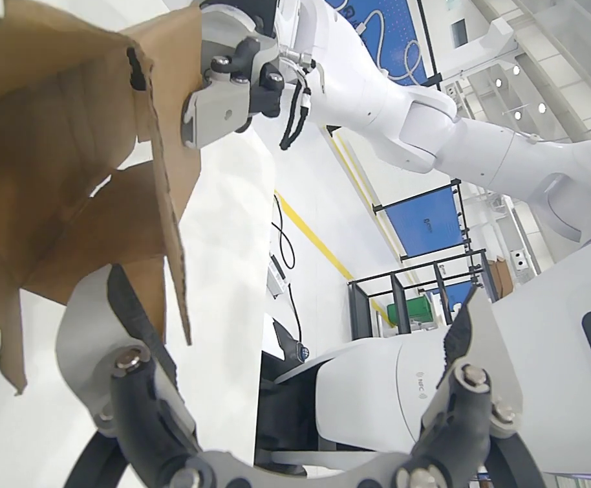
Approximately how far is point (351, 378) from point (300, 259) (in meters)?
1.51

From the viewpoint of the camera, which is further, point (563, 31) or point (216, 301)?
point (563, 31)

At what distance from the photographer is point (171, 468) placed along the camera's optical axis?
60mm

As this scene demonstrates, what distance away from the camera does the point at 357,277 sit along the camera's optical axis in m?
2.84

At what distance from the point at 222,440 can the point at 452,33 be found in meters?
5.92

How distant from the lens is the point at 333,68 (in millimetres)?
341

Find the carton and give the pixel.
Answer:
[37,142]

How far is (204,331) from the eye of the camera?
0.36 meters

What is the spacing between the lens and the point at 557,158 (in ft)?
1.37

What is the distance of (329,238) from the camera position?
8.424 feet

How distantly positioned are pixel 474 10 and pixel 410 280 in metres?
3.97

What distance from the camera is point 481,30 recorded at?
4.44 metres

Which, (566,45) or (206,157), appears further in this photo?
(566,45)

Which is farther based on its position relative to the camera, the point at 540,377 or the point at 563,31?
the point at 563,31

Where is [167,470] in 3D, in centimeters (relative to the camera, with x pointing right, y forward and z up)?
(-2.7, 6.0, -4.7)

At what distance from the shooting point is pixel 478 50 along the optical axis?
14.284 ft

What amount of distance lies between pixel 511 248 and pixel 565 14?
3.02 m

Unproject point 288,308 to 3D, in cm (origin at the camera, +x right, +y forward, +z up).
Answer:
(-3.8, 171.6, -35.9)
